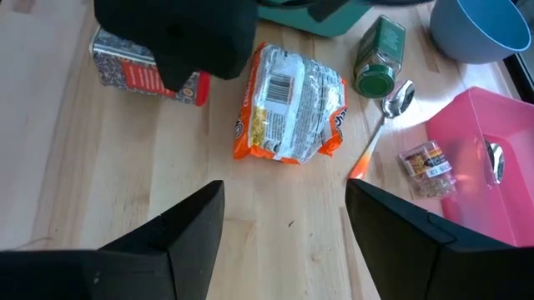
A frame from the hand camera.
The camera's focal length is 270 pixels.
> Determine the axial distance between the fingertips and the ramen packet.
approximately 16.0 centimeters
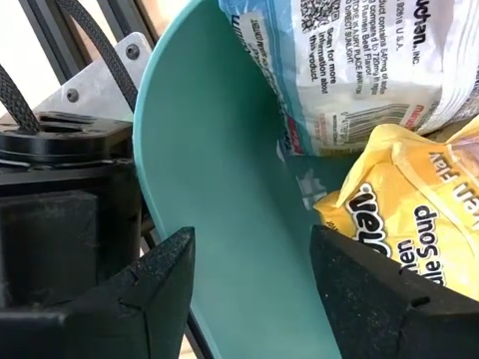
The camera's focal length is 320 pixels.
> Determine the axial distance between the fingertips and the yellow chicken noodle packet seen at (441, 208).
approximately 2.1 centimeters
